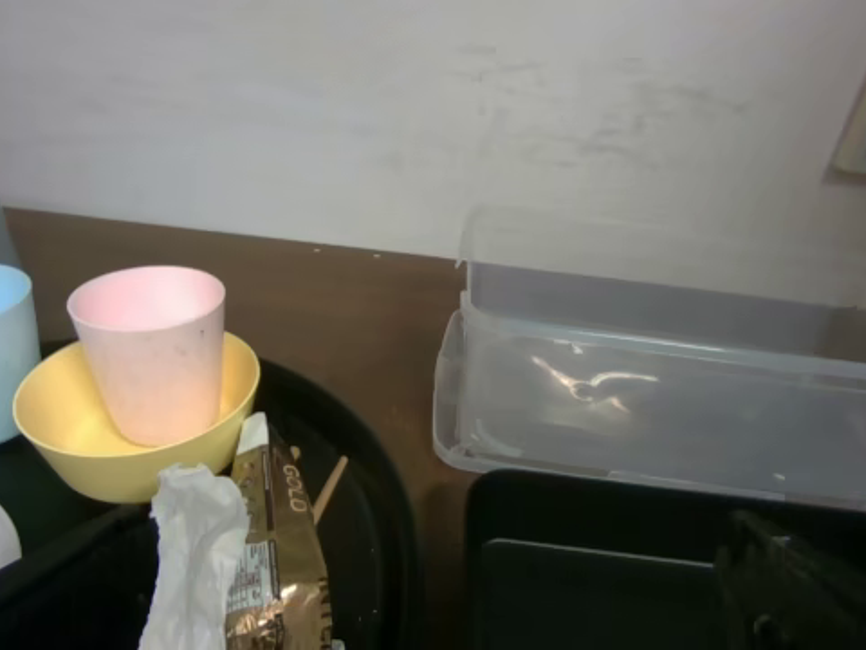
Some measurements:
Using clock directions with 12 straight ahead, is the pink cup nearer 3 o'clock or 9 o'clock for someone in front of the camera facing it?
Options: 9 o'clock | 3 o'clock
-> 3 o'clock
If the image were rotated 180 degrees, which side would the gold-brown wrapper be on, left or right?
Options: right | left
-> right
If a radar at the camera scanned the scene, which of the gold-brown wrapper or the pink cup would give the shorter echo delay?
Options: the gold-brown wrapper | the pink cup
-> the gold-brown wrapper
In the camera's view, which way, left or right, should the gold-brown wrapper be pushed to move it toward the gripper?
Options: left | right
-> right
